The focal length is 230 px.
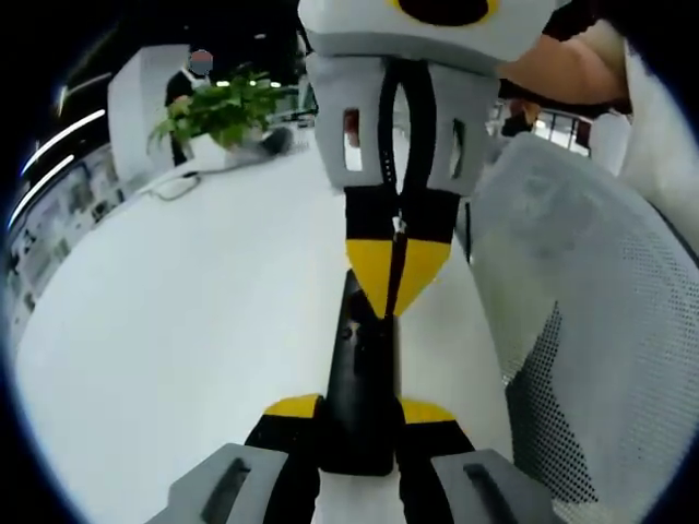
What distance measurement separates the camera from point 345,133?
8.0 cm

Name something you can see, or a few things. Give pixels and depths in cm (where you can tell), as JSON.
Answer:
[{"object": "white table", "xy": [175, 326], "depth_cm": 17.1}, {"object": "mesh chair", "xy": [590, 326]}, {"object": "black remote", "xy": [360, 382], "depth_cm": 12.9}]

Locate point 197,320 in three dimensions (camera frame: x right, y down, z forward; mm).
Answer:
(-156, 41, 179)

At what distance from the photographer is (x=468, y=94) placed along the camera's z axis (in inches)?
2.64

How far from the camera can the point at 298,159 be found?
55.3 centimetres

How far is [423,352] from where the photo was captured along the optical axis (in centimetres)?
16.1

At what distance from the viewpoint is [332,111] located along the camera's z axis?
7.3cm

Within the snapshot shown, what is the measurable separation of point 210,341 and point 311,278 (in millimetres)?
114

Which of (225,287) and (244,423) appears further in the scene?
(225,287)

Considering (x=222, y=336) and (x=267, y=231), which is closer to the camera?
(x=222, y=336)

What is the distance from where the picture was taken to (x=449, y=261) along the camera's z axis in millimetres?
239

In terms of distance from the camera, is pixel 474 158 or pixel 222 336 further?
pixel 222 336

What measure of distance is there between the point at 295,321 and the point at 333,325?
0.03 metres

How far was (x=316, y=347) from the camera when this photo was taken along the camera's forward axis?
6.59 inches

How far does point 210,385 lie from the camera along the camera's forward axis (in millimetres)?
137

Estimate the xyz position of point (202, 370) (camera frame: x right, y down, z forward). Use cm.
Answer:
(-12.8, 7.5, 14.5)

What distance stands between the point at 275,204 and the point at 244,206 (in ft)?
0.20

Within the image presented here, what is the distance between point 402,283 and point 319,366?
3.53 inches
